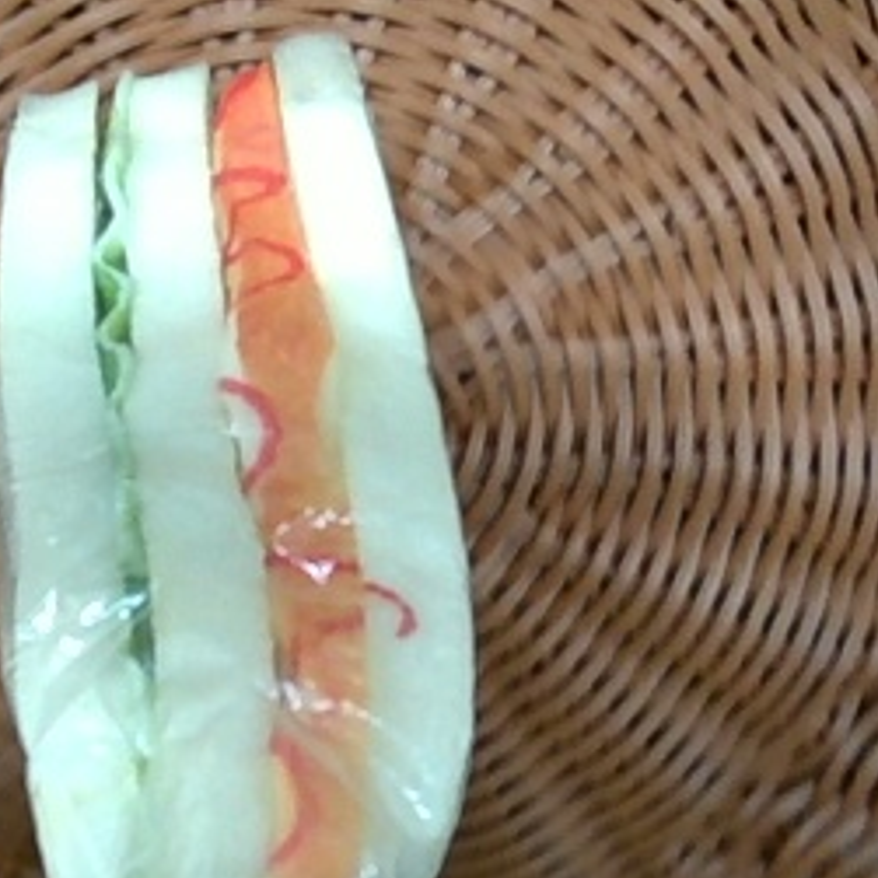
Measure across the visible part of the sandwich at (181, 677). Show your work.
True size ≈ 5.0 cm
Opposite edges: (10, 689), (474, 658)
Apparent size = √((474 − 10)² + (689 − 658)²) = 465 px
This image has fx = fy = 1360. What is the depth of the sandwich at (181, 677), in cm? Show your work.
Depth = focal length × true size / apparent size = 1360 × 5.0 / 465 = 14.6 cm
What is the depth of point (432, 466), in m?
0.159
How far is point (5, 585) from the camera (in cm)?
15.2
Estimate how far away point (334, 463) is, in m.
0.157
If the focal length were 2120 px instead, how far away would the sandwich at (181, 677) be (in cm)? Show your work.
Depth = focal length × true size / apparent size = 2120 × 5.0 / 465 = 22.8 cm
